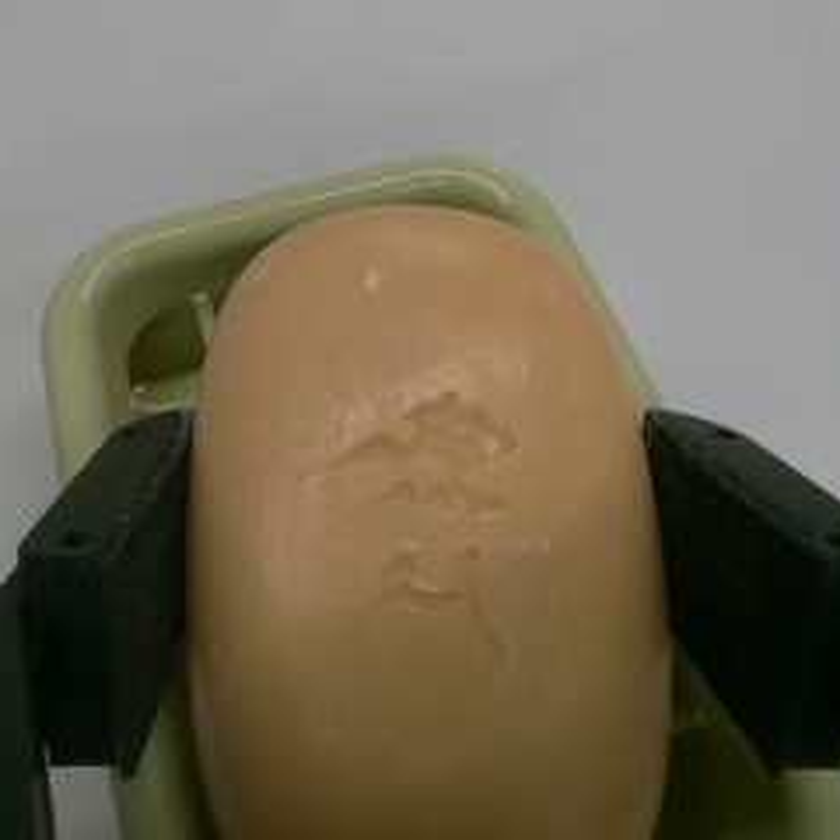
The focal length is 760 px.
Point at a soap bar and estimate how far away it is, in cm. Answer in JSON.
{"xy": [428, 624], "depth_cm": 7.3}
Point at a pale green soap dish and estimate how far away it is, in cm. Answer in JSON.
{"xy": [134, 302], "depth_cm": 12.3}
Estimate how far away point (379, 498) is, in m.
0.077
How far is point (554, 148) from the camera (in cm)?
16.9
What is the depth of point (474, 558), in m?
0.075
